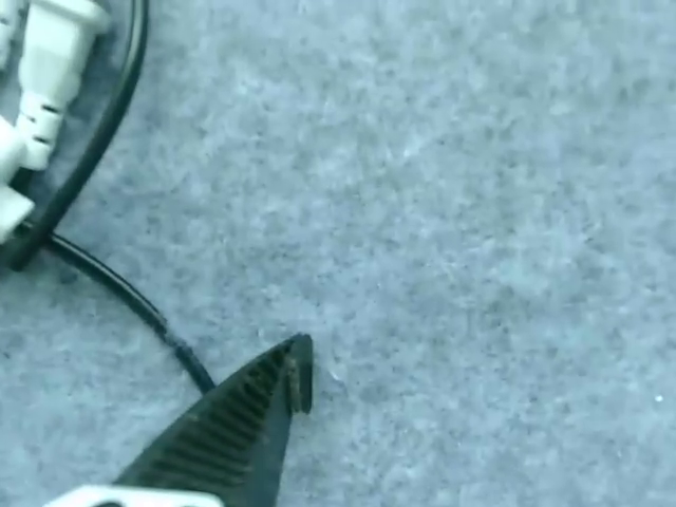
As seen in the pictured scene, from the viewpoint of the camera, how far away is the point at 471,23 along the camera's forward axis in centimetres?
12.1

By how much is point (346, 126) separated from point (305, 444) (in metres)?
0.081

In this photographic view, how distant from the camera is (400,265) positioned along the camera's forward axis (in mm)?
122

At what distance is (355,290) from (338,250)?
1.1 centimetres

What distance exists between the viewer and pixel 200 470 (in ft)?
0.264

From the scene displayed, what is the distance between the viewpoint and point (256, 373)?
4.06 inches

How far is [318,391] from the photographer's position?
0.401 feet

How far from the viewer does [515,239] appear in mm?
124

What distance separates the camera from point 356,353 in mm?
122

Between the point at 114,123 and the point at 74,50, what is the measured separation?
16 mm

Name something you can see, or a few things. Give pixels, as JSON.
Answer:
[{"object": "black cord", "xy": [127, 295]}]

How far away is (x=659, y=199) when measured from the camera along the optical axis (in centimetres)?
12.5

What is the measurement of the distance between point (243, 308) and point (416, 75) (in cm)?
7.3

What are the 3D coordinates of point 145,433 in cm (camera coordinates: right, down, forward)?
(-5.1, 4.5, 11.9)

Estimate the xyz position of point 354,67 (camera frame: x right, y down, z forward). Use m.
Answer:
(0.001, -0.047, 0.119)
